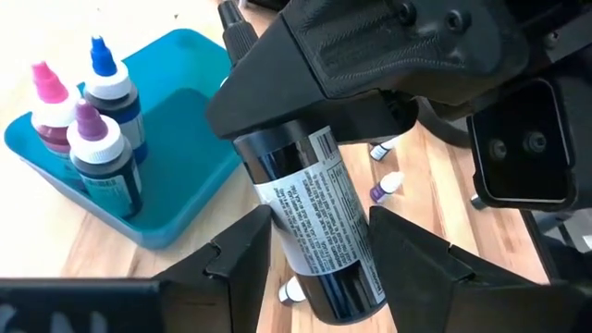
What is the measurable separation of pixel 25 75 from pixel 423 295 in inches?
15.04

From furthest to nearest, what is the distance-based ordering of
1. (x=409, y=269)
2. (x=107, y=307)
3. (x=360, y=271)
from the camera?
(x=360, y=271) → (x=409, y=269) → (x=107, y=307)

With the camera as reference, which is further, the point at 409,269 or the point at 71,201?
the point at 71,201

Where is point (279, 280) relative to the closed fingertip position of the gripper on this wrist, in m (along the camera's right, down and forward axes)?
(-0.026, 0.077, 0.147)

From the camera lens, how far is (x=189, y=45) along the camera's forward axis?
11.89 inches

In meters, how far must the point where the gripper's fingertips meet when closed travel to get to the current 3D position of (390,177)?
0.218

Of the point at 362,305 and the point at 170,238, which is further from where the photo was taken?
the point at 170,238

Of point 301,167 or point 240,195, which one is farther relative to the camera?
point 240,195

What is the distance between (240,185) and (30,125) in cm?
16.4

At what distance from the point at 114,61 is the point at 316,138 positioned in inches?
6.81

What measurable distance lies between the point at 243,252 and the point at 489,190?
11.3 cm

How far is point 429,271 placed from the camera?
68 mm

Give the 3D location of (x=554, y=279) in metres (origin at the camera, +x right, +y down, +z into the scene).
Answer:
(0.302, 0.130, 0.349)

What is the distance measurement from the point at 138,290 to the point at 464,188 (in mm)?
431

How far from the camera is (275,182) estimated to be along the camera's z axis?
0.098 metres

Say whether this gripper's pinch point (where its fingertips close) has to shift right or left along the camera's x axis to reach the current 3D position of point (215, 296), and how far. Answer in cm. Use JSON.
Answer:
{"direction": "left", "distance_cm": 2.4}

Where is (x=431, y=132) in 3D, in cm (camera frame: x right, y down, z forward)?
(19.4, -5.3, 43.4)

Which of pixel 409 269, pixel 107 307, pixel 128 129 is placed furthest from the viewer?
pixel 128 129

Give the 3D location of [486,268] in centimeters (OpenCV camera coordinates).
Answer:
(4.1, 2.2, 6.4)

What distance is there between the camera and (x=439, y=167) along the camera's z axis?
1.311 ft

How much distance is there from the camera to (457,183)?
39.4 centimetres

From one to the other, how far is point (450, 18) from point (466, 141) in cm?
41.0

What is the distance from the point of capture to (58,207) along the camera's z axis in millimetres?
234

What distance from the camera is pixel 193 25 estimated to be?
400 mm

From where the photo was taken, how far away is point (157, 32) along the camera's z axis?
37.1cm

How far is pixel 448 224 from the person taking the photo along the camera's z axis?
0.350 meters

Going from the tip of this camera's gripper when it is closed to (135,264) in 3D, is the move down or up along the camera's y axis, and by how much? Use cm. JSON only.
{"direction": "down", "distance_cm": 5.4}
